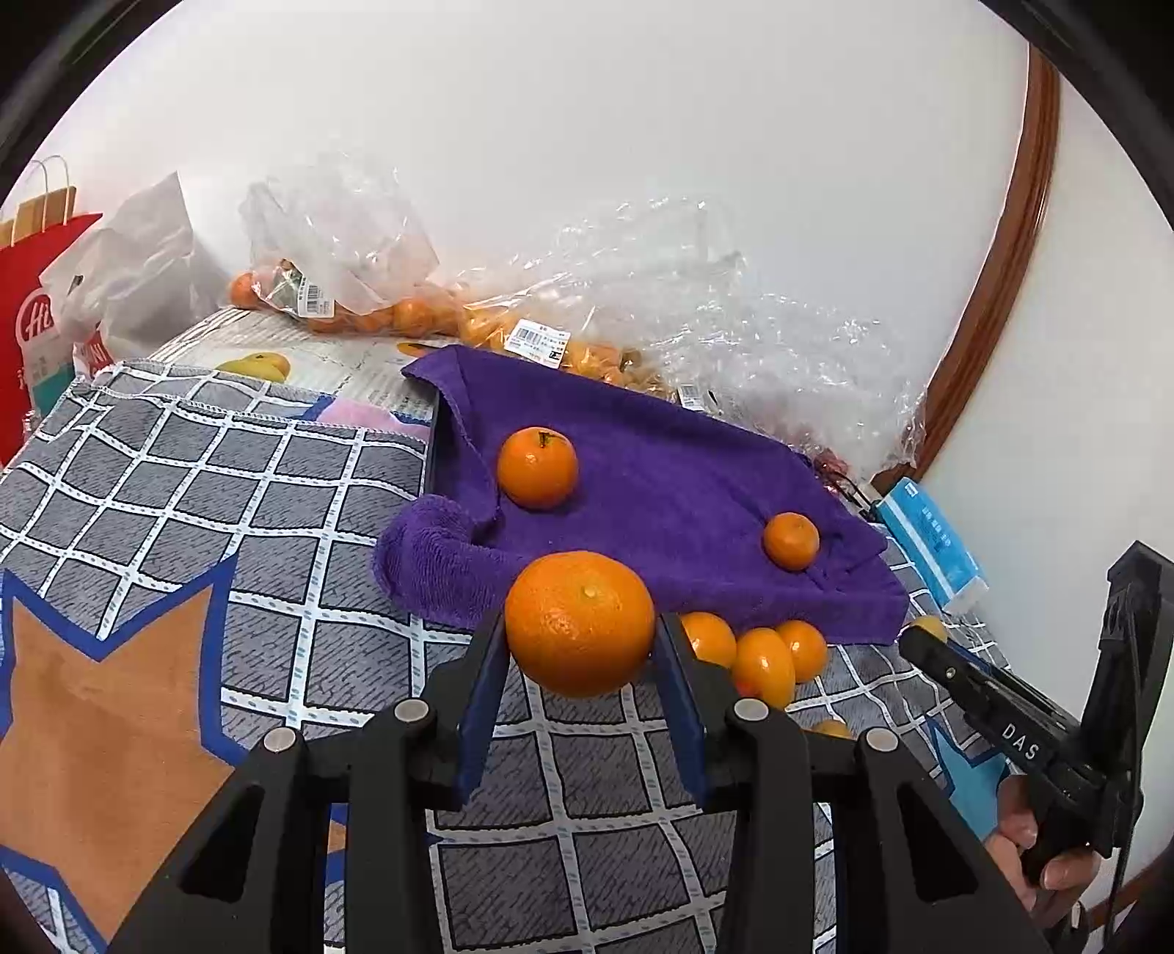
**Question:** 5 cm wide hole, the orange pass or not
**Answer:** Yep.

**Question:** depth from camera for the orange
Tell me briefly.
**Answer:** About 10 cm.

